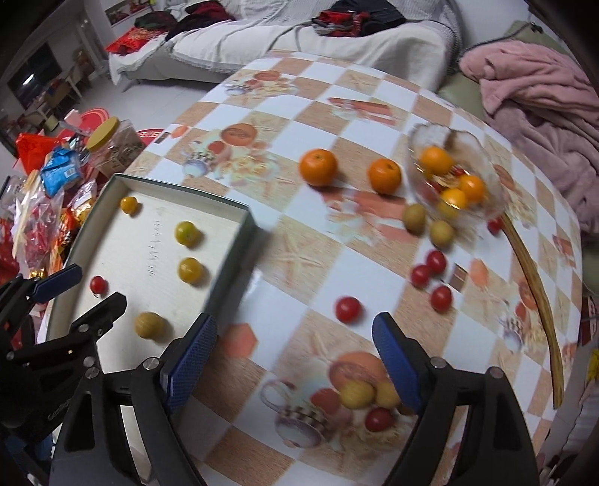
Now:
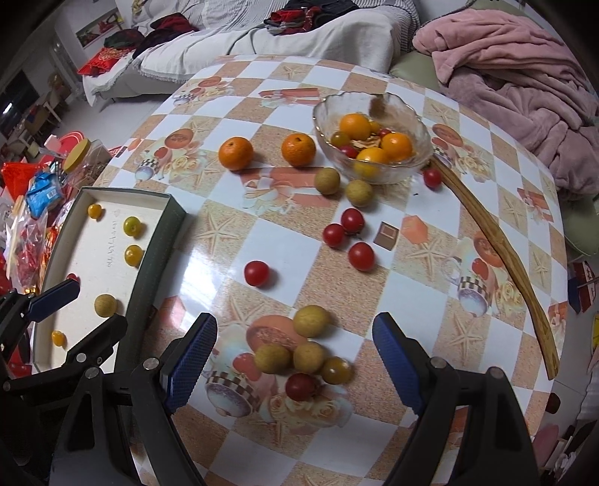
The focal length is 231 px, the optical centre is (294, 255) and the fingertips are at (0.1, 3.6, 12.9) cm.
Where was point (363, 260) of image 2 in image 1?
[443, 302]
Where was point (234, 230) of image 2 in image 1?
[318, 256]
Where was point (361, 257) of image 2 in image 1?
[442, 299]
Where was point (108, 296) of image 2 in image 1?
[154, 315]
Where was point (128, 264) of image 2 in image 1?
[182, 280]
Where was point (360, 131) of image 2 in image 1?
[442, 168]
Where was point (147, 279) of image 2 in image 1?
[215, 303]
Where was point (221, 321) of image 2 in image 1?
[300, 354]
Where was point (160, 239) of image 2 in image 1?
[232, 257]
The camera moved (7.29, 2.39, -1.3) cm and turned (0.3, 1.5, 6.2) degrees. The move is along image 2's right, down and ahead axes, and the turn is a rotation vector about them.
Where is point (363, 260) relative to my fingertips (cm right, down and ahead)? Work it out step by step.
Match in image 1: (443, 302)
Lens distortion: too large to triangulate
Depth by eye ~ 18.1 cm
Right of the camera ~ 5.6 cm
Down from the camera ~ 0.4 cm
From the fingertips = (right, down, depth) - fingertips = (5.6, 0.4, 18.1) - (0.1, 3.6, 12.9) = (5.5, -3.2, 5.2) cm
Between the fingers? no
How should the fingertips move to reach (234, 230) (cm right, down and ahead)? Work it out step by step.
Match in image 1: (318, 256)
Lens distortion: small
Without the rotation = (318, 256) rotated by (-0.3, -1.5, -6.2) degrees = (312, 255)
Parallax in x = 312 - 234 = 78 px
Pixels from centre = 312 - 294 = 18 px
Depth = (focal length * move right - pixels from centre * move ahead) / parallax = (231 * 7.29 - 18 * (-1.3)) / 78 = (1683.99 - (-23.4)) / 78 = 1707.39 / 78 = 21.9 cm
Right of the camera ~ -5.8 cm
Down from the camera ~ -2.5 cm
From the fingertips = (right, down, depth) - fingertips = (-5.8, -2.5, 21.9) - (0.1, 3.6, 12.9) = (-5.9, -6.1, 9.0) cm
Between the fingers? no
